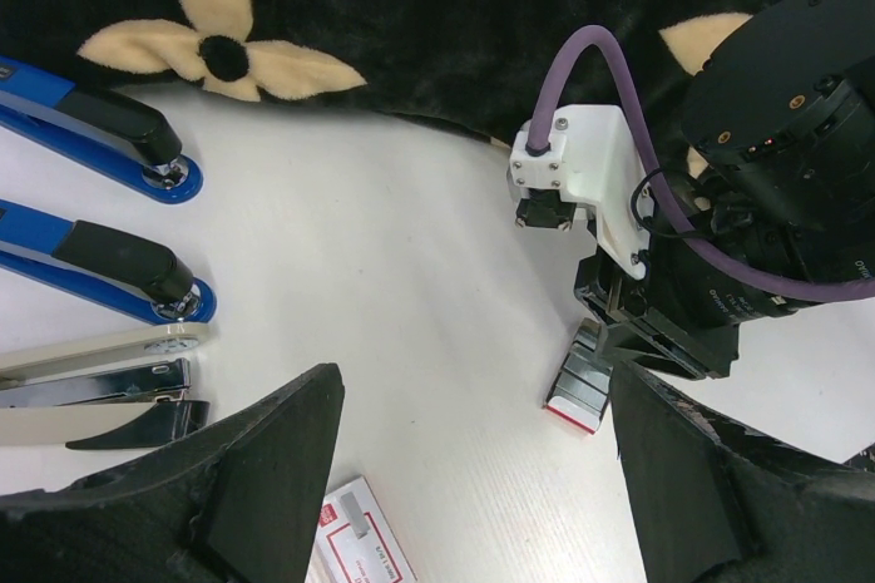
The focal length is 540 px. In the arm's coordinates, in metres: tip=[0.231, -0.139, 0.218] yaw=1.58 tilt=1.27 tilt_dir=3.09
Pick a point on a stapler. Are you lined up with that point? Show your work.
Stapler: at (93, 383)
Spot straight below the gripper: (410, 455)
Offset right in the picture ≈ -0.178 m
Offset up in the picture ≈ 0.031 m
Picture right, in the arm's axes = (cos(yaw), sin(yaw)) = (cos(1.58), sin(1.58)) = (-0.009, 1.000)
Picture up, in the arm's axes = (-sin(yaw), cos(yaw)) = (-1.000, -0.009)
Move = offset right · picture right + offset up · picture up = -0.178 · (-0.009, 1.000) + 0.031 · (-1.000, -0.009) = (-0.029, -0.178) m
Target = tip + move = (0.231, -0.139) + (-0.029, -0.178) = (0.202, -0.317) m
Length of the move = √((-0.029)² + (-0.178)²) = 0.180 m
Lined up (within 0.02 m)? 0.180 ≥ 0.02, so no
